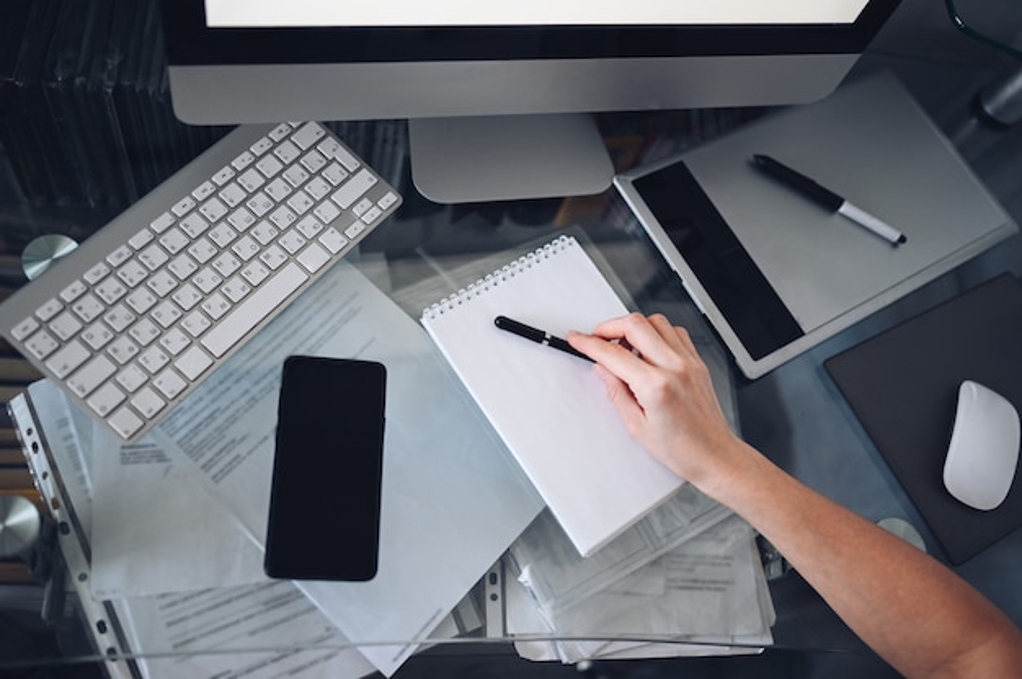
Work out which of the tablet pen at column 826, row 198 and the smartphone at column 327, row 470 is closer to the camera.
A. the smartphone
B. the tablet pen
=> A. the smartphone
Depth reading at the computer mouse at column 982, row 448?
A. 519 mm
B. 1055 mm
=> B. 1055 mm
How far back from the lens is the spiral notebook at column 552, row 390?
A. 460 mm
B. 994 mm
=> B. 994 mm
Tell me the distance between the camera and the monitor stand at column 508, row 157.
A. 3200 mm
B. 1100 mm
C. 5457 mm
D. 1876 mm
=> B. 1100 mm
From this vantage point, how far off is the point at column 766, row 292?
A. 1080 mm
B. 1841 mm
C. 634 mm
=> A. 1080 mm
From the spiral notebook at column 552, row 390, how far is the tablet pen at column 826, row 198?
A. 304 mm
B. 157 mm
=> A. 304 mm
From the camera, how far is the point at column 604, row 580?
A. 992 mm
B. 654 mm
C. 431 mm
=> A. 992 mm
